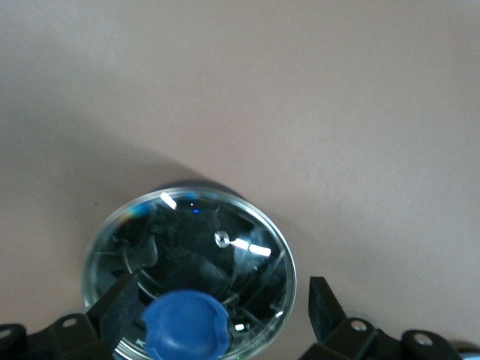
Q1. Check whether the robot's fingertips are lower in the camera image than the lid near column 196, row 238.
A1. Yes.

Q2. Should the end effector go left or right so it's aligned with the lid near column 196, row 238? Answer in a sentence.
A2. In this image, the lid near column 196, row 238 sits on the gripper's left.

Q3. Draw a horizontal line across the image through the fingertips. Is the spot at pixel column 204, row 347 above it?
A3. No.

